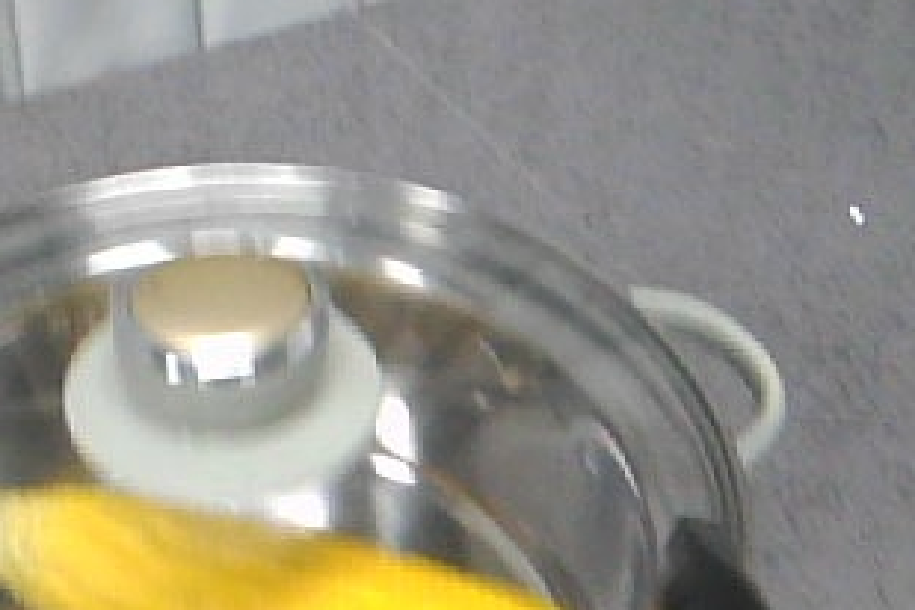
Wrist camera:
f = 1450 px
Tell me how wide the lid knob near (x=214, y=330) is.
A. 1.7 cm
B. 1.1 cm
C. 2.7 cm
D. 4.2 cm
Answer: D
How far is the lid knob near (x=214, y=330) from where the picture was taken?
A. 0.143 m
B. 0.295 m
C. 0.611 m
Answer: B
